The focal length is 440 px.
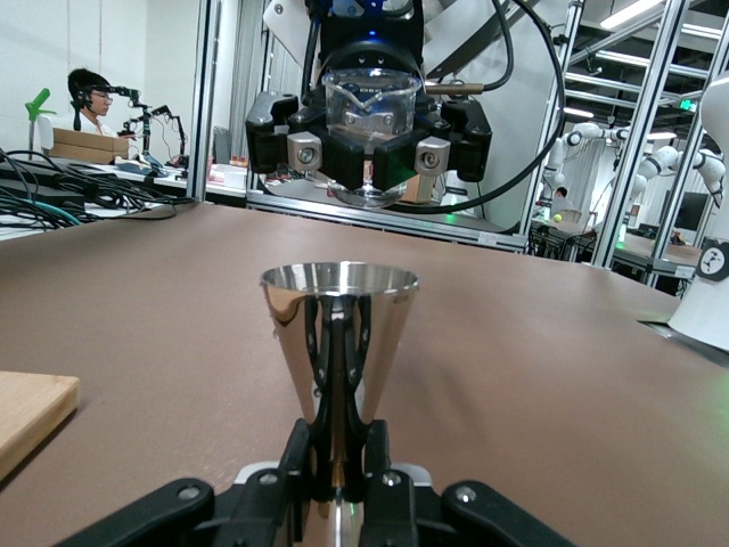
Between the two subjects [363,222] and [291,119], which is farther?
[363,222]

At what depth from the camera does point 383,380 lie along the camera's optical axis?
0.12 m

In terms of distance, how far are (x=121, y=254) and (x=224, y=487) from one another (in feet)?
1.58

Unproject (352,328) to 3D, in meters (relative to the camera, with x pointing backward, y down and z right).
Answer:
(-0.109, 0.012, -0.004)

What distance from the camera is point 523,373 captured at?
0.43 m

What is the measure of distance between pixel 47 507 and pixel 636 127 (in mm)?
1439

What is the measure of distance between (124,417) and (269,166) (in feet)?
0.56

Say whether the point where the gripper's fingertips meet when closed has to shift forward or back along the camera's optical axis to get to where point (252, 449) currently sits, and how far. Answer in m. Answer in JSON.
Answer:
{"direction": "forward", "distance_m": 0.087}

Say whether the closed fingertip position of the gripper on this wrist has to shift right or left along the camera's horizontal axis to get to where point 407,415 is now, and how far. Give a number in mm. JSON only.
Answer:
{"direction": "right", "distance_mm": 38}

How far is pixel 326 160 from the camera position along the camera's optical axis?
0.26m

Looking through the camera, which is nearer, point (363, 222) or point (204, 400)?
point (204, 400)

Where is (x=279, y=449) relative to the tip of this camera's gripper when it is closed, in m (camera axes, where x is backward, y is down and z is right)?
(-0.091, 0.037, -0.041)

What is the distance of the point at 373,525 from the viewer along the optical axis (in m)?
0.09

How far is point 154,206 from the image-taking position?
3.497 feet

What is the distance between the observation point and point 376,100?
24.4 cm

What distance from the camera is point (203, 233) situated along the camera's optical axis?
83.6cm

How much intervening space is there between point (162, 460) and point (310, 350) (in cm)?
17.0

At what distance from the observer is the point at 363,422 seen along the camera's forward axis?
12.4 cm

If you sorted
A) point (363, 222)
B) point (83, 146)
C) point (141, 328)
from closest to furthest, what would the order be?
point (141, 328), point (363, 222), point (83, 146)

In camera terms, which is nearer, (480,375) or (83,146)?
(480,375)

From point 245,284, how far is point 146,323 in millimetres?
173

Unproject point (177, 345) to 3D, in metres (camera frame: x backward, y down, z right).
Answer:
(-0.360, 0.055, -0.156)

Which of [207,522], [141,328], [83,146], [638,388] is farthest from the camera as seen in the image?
[83,146]

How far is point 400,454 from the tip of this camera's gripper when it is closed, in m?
0.12

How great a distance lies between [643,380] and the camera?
46.3cm

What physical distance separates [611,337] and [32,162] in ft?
3.61

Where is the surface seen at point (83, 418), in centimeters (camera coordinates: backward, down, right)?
(-25.1, 8.0, -16.3)
